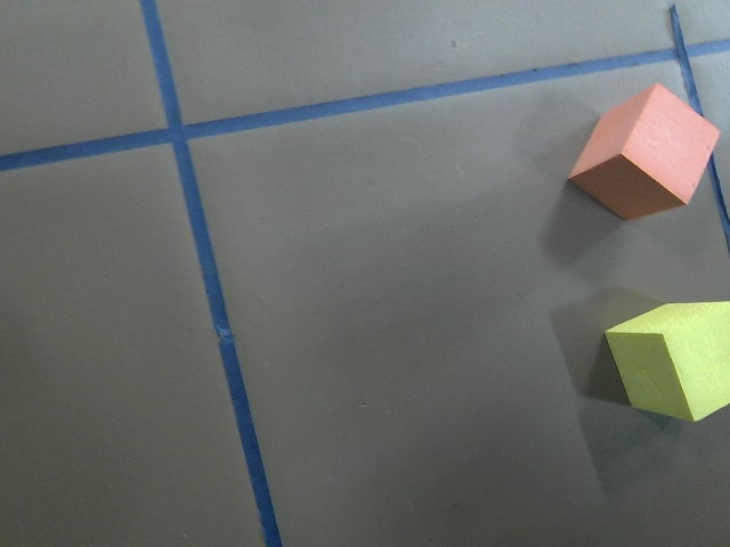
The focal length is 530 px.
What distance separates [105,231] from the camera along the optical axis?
32.8cm

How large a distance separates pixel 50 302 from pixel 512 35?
366 millimetres

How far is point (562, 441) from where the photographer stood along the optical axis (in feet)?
1.25

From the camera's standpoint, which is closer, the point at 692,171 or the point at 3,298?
the point at 3,298

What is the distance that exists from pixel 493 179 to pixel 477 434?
18.2cm

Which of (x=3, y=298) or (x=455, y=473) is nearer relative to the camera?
(x=3, y=298)

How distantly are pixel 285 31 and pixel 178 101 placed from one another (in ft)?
0.29

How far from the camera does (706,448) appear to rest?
1.329 ft

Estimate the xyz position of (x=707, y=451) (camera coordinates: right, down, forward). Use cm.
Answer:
(26.3, 13.5, 40.5)

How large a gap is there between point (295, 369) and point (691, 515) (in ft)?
1.05

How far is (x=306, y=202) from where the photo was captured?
0.35 meters

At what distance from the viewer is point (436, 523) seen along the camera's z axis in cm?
35.8

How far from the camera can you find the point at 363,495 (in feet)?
1.15

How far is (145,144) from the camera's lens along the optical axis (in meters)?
0.34

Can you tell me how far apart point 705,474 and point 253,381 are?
1.141 feet

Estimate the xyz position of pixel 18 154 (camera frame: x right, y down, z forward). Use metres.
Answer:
(-0.210, -0.074, 0.321)

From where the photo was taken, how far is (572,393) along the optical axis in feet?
1.26

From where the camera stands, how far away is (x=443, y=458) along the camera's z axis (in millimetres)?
362

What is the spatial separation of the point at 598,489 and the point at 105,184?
396 mm

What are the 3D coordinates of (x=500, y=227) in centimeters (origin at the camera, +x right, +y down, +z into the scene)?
(9.7, -3.6, 38.3)
